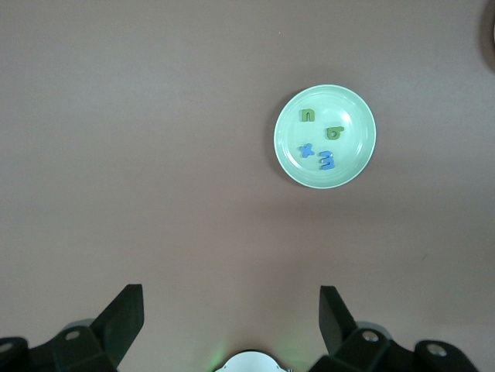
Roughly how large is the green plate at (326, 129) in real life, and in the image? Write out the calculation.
True size ≈ 19.9 cm
Edge pixels: (324, 84), (324, 187)
Size in the image = 187 - 84 = 103 px
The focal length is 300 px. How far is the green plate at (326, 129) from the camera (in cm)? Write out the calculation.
Distance from the camera = focal length * true size / size in the image = 300 * 19.9 / 103 = 58.0 cm
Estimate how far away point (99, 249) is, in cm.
65.1
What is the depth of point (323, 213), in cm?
64.4
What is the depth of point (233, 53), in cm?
56.9
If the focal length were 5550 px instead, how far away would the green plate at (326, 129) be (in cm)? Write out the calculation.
Distance from the camera = focal length * true size / size in the image = 5550 * 19.9 / 103 = 1072.3 cm
